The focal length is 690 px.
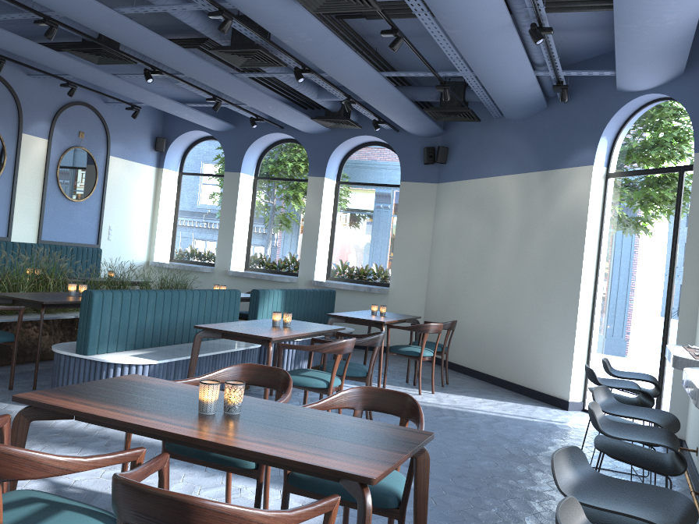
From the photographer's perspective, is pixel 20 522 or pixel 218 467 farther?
pixel 218 467

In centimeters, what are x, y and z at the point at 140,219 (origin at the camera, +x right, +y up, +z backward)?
(-369, 75, -1218)

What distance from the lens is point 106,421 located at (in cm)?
240

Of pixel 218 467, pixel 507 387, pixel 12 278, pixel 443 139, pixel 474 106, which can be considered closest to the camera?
pixel 218 467

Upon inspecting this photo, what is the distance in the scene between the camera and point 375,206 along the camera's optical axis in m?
11.5

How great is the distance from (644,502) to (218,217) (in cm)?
1105

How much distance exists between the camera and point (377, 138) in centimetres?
1105

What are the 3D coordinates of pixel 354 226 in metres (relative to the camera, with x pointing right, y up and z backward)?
(0.08, 0.59, -11.58)

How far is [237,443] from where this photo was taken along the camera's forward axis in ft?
7.40

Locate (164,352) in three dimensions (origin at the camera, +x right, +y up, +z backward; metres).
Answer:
(-1.56, -0.76, -5.83)

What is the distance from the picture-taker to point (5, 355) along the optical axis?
673cm

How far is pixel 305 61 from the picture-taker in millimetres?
8983

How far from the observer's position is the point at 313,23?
6.11 meters

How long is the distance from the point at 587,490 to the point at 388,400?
4.01 feet

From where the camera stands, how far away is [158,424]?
2380mm

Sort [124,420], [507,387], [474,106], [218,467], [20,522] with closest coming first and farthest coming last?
[20,522], [124,420], [218,467], [507,387], [474,106]

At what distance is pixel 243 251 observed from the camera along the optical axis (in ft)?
40.1

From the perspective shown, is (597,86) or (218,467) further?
(597,86)

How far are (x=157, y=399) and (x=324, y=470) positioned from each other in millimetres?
952

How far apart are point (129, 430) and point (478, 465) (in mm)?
3139

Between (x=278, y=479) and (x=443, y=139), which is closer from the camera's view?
(x=278, y=479)

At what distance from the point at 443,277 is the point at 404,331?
1.12 metres

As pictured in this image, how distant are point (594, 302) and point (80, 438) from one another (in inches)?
213
